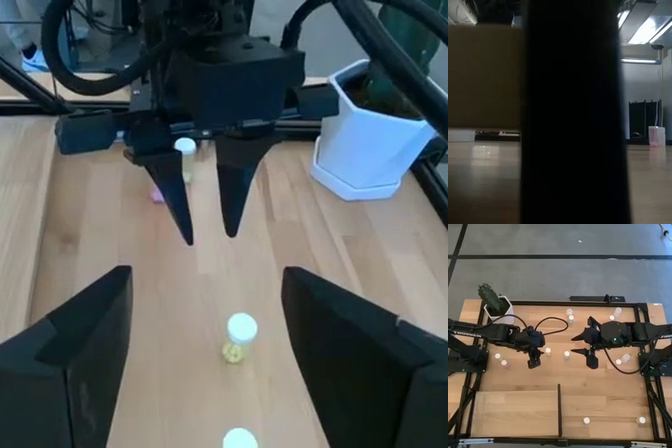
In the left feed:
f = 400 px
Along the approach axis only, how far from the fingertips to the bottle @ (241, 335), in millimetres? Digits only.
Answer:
202
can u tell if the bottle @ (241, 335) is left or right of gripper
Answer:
right
